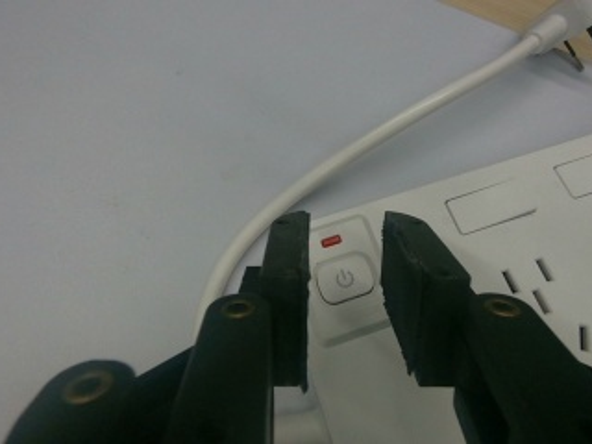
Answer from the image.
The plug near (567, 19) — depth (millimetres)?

About 169 mm.

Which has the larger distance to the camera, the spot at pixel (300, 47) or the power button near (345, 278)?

That's the spot at pixel (300, 47).

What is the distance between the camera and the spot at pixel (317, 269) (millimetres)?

131 mm from the camera.

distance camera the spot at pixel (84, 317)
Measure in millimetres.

Close to 156 mm.

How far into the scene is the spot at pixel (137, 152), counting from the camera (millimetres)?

Maybe 183 mm.

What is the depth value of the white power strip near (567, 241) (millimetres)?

Roughly 132 mm from the viewpoint.

